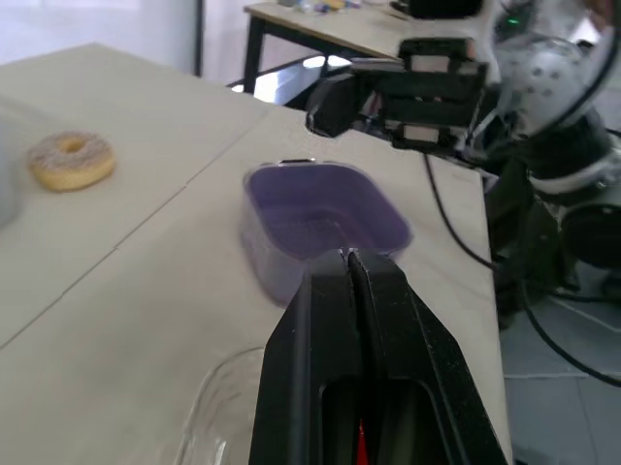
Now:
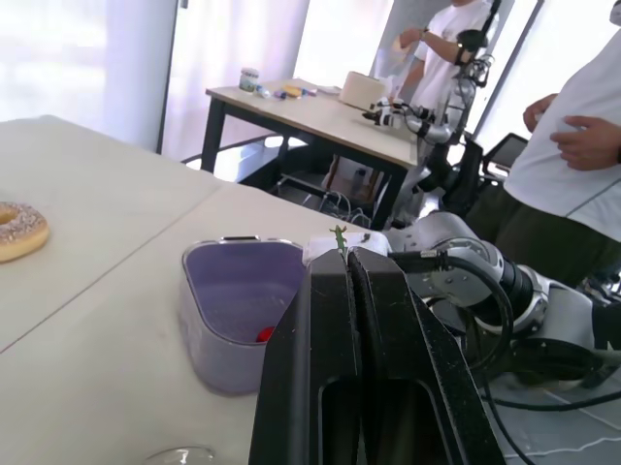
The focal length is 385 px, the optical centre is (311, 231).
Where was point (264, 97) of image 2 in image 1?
[304, 12]
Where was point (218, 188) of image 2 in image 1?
[267, 112]
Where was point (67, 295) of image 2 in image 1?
[139, 218]
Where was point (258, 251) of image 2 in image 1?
[316, 173]
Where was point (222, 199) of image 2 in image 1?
[271, 123]
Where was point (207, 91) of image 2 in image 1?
[245, 8]
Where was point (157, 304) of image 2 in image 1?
[221, 226]
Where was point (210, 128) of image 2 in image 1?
[249, 49]
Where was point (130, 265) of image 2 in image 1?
[191, 190]
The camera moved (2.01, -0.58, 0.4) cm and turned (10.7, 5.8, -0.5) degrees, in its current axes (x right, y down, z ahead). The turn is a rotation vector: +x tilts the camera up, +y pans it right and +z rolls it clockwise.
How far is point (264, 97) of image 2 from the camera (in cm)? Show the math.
Same point in image 1: (304, 12)
Lens distortion: small
With the camera's turn undone = (304, 12) rotated by (-10.7, -5.8, 0.5) degrees = (268, 98)
Disparity in x = 268 - 264 = 4 px, too small to triangulate
Depth ≈ 147.1 cm
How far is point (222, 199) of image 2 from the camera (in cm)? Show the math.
Same point in image 1: (271, 123)
Lens distortion: small
With the camera's turn undone = (271, 123) rotated by (-10.7, -5.8, 0.5) degrees = (234, 196)
Disparity in x = 234 - 222 = 12 px
Pixels from centre = 234 - 311 = -77 px
Depth = (focal length × move right - pixels from centre × move ahead) / disparity = (385 × 2.01 - (-77) × 0.4) / 12 = (773.85 - (-30.8)) / 12 = 804.65 / 12 = 67.1 cm
